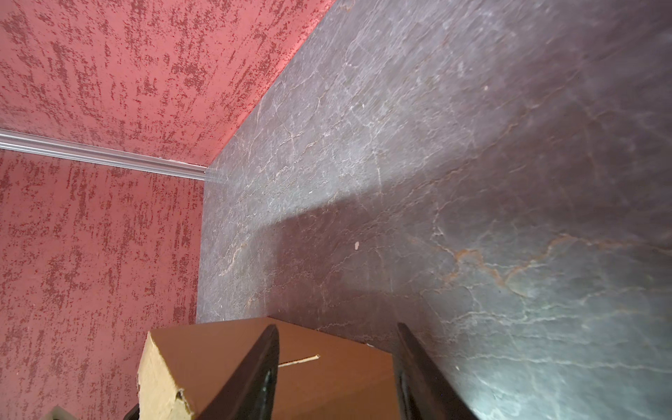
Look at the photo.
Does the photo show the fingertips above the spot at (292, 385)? Yes.
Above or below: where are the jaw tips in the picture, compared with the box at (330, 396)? Above.
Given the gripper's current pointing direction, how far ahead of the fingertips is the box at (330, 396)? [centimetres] 1.0
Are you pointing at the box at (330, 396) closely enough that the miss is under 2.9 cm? No.
